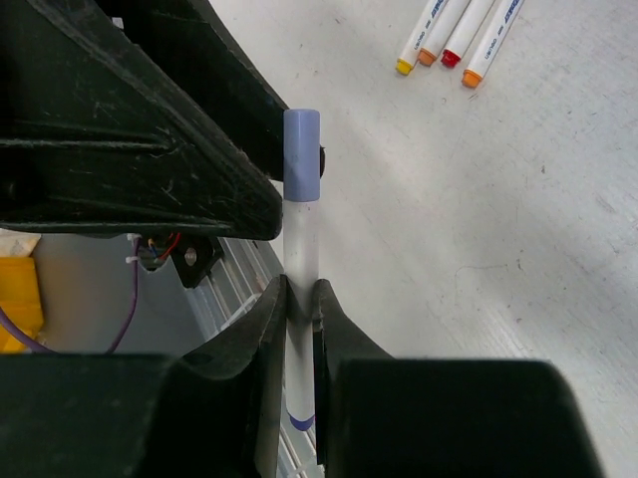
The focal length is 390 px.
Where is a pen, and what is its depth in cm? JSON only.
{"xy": [302, 146], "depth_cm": 12.9}
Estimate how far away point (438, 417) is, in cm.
3.2
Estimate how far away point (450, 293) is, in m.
0.259
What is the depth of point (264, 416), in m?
0.083
